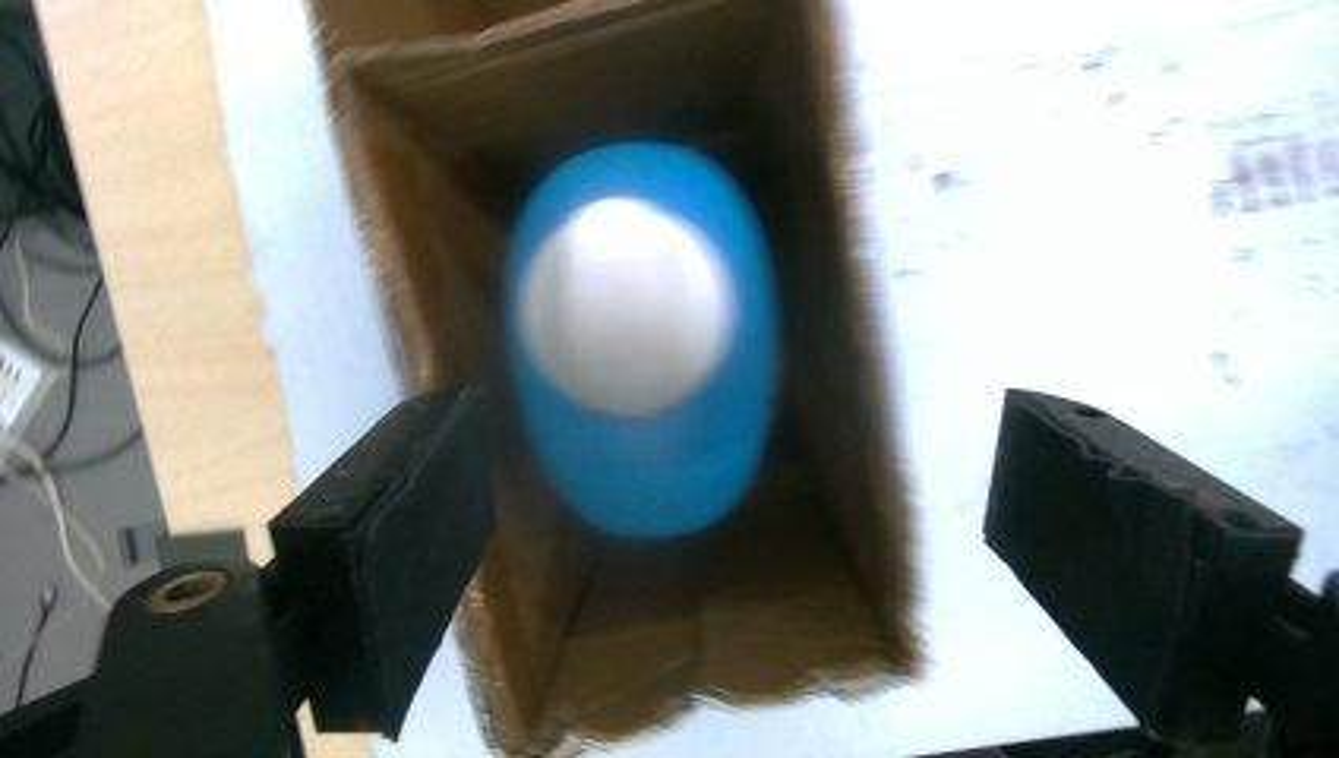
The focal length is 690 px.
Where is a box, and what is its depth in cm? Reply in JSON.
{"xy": [750, 614], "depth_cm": 17.8}
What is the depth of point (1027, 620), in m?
0.313
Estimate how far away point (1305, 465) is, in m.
0.299
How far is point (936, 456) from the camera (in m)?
0.306
